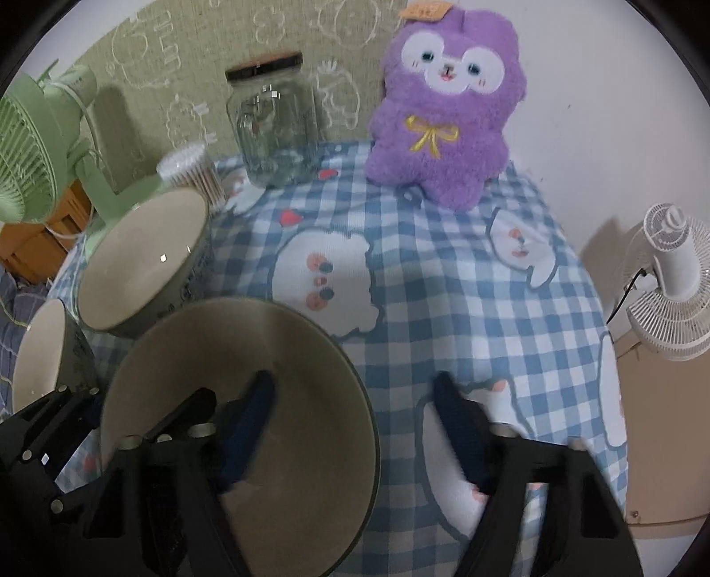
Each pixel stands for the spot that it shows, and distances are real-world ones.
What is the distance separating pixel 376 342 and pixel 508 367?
0.093m

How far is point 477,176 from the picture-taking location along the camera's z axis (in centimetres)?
20.7

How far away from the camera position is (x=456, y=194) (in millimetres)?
223

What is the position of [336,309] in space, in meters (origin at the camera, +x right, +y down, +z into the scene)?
(-0.012, 0.003, 0.188)

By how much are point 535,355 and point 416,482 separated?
119mm

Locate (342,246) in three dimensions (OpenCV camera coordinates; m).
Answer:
(-0.009, -0.046, 0.215)

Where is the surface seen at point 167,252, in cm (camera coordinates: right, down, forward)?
(-14.9, -4.2, 18.1)

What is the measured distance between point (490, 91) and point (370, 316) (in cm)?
21.1

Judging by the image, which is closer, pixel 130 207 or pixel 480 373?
pixel 480 373

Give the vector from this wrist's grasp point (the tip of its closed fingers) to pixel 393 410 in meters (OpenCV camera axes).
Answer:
(0.022, 0.025, 0.021)

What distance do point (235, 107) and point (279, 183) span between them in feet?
0.314

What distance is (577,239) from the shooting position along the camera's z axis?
408 millimetres

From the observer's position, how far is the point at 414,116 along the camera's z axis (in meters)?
0.185

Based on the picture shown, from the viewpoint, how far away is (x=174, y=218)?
0.174 meters

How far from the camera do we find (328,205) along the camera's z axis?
0.798 ft

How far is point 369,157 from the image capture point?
0.246 metres

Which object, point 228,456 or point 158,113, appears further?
point 158,113

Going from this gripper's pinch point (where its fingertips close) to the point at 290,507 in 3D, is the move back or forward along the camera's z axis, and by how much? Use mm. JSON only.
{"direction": "back", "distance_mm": 18}

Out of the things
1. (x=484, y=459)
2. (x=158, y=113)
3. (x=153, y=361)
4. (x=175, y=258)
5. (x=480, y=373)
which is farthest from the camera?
(x=158, y=113)

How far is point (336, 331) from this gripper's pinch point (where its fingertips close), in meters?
0.055

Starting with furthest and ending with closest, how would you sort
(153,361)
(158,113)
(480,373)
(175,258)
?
(158,113)
(175,258)
(480,373)
(153,361)

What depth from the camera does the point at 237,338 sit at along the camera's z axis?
120 millimetres

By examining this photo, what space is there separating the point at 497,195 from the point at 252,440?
0.301m

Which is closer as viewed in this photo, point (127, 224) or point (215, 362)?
point (215, 362)

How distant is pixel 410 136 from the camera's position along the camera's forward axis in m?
0.197

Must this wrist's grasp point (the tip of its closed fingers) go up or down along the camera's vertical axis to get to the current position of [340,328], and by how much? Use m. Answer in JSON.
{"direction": "up", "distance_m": 0.021}

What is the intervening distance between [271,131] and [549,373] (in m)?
0.295
